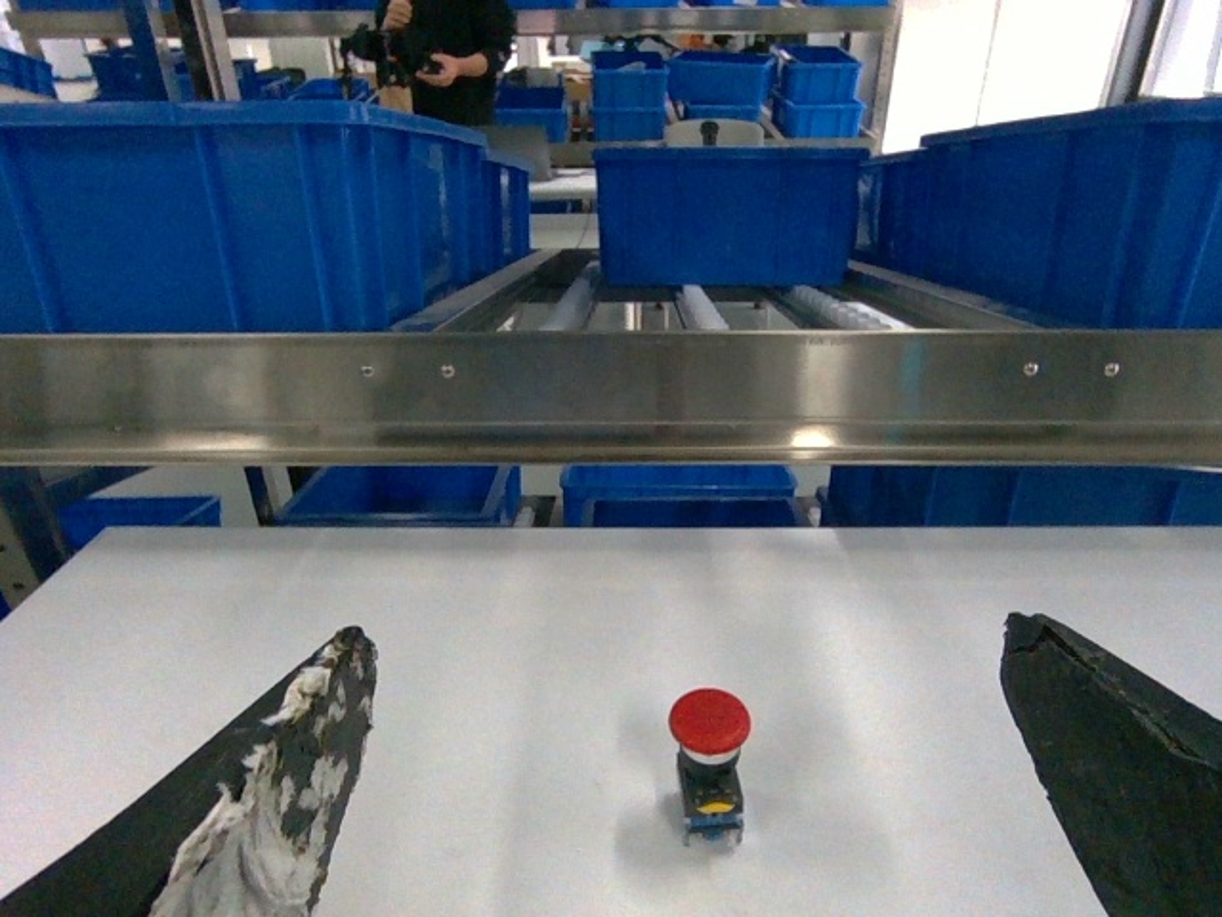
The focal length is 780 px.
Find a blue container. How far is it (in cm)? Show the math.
Location: (778, 218)
Edges: (600, 215), (856, 215)
Apparent span = 856 - 600 = 256 px
Physical span ≈ 32.1 cm
Depth = focal length × physical span / apparent span = 780 × 32.1 / 256 = 97.8 cm
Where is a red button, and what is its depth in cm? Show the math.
Location: (711, 721)
Edges: (669, 721), (749, 721)
Apparent span = 749 - 669 = 80 px
Physical span ≈ 3.7 cm
Depth = focal length × physical span / apparent span = 780 × 3.7 / 80 = 36.1 cm
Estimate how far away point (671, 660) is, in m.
0.50
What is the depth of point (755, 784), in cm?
41.7
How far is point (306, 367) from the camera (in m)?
0.54
